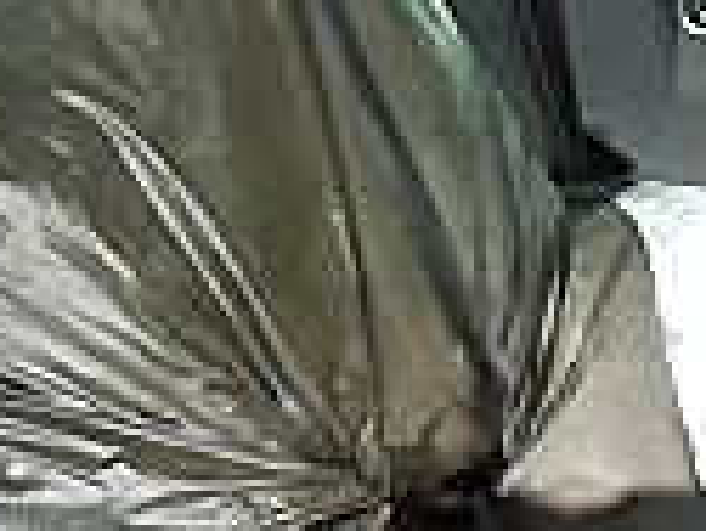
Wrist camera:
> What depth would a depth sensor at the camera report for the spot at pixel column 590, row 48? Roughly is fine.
19 inches
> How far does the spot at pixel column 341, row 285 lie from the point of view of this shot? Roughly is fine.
5 inches
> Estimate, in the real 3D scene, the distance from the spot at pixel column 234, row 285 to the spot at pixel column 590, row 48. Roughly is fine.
19 inches
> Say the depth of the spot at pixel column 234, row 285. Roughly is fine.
5 inches
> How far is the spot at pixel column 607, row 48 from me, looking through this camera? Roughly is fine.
20 inches
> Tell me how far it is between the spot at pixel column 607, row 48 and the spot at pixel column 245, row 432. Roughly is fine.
20 inches
